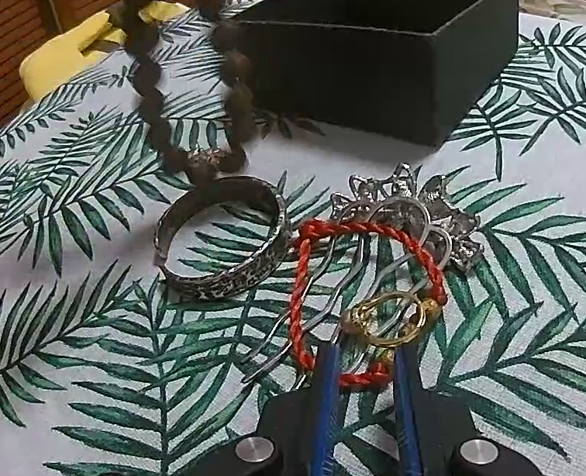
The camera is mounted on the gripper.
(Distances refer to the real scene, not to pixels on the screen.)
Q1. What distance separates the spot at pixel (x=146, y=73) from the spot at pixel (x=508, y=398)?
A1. 16.5 centimetres

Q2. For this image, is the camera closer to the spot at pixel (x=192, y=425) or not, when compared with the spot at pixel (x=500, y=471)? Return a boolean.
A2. false

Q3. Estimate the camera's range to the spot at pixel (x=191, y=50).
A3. 39.6 centimetres

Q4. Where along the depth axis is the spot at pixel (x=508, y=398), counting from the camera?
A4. 12.1 centimetres

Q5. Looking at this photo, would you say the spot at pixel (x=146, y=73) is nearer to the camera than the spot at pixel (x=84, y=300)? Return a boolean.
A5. true

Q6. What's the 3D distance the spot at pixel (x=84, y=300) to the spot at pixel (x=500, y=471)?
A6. 17.8 centimetres

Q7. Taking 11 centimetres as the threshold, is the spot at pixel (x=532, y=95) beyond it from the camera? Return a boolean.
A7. true

